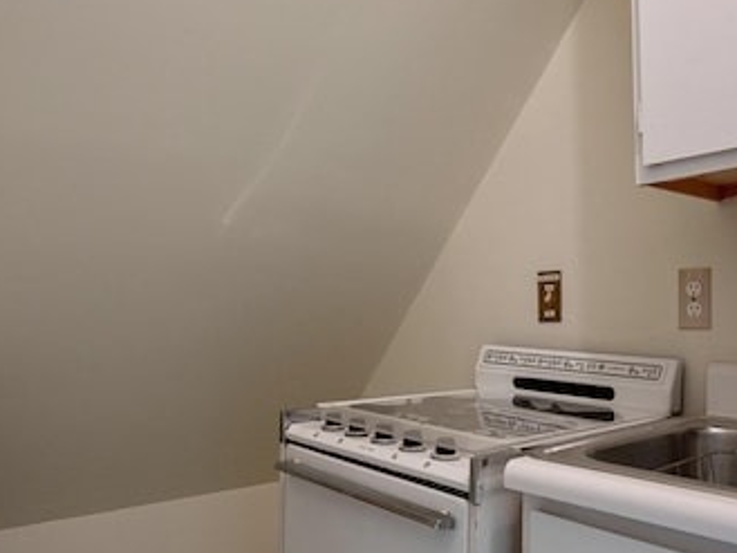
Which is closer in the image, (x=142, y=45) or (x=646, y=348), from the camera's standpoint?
(x=142, y=45)

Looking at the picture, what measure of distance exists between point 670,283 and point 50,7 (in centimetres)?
142

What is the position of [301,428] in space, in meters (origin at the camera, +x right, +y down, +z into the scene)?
(-0.15, 0.35, 1.47)

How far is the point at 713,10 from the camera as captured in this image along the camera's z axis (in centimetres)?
111

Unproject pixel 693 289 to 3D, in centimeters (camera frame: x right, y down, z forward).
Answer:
(76, 3, 147)

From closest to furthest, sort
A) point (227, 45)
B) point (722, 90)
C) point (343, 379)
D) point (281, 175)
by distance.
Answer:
point (722, 90)
point (227, 45)
point (281, 175)
point (343, 379)

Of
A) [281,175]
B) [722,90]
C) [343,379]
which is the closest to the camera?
[722,90]

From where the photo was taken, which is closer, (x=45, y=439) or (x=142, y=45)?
(x=142, y=45)

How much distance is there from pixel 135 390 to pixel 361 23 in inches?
46.5

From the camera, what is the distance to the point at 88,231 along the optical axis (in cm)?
149

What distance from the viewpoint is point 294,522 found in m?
1.46

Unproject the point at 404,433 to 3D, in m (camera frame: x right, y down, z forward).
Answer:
(0.07, 0.31, 1.27)

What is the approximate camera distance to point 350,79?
155 centimetres

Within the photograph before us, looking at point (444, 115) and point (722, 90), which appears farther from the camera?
point (444, 115)

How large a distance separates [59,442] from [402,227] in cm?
116

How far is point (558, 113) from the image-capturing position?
1.79 meters

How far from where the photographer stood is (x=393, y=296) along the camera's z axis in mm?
2202

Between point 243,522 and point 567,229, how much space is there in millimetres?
1556

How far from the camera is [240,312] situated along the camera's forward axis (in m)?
1.88

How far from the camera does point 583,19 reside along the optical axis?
1721 millimetres

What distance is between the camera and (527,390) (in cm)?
173

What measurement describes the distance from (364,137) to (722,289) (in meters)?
0.93

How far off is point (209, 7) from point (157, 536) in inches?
67.1
